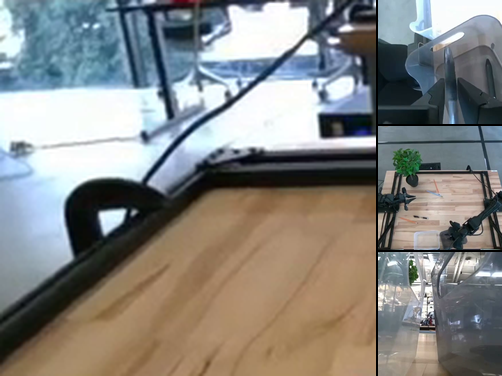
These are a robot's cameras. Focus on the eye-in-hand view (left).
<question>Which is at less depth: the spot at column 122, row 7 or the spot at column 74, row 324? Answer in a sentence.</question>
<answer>The spot at column 74, row 324 is closest.</answer>
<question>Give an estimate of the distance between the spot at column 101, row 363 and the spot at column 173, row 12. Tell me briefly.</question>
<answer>Looks like 3.70 m.</answer>
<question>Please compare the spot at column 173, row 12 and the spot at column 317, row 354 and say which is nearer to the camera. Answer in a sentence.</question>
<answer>That would be the spot at column 317, row 354.</answer>
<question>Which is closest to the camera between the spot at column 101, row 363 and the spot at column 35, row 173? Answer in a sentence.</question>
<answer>It's the spot at column 101, row 363.</answer>
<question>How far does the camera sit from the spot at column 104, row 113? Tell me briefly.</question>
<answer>4.66 m.</answer>
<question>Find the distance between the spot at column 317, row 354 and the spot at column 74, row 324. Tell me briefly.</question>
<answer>0.19 m or so.</answer>
